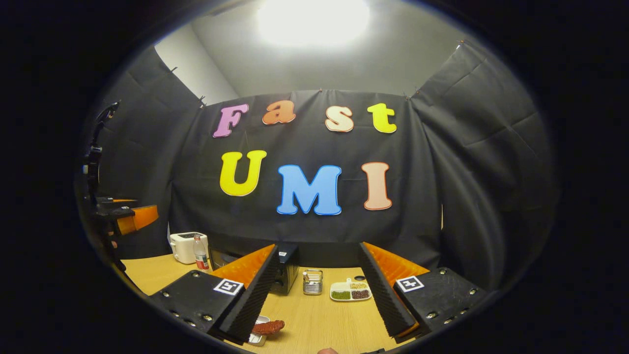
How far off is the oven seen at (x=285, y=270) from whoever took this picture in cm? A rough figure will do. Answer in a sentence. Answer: The image puts the oven seen at (x=285, y=270) at a depth of 44 cm.
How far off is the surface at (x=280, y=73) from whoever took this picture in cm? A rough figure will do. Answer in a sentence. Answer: The image puts the surface at (x=280, y=73) at a depth of 170 cm.
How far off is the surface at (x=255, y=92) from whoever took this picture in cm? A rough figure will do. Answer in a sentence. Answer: The image puts the surface at (x=255, y=92) at a depth of 203 cm.
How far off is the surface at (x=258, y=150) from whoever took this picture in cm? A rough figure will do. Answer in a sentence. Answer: The image puts the surface at (x=258, y=150) at a depth of 94 cm.
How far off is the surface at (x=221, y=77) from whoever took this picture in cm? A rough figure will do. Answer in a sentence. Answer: The image puts the surface at (x=221, y=77) at a depth of 167 cm.
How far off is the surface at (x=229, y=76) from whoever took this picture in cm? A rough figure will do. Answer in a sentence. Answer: The image puts the surface at (x=229, y=76) at a depth of 170 cm.
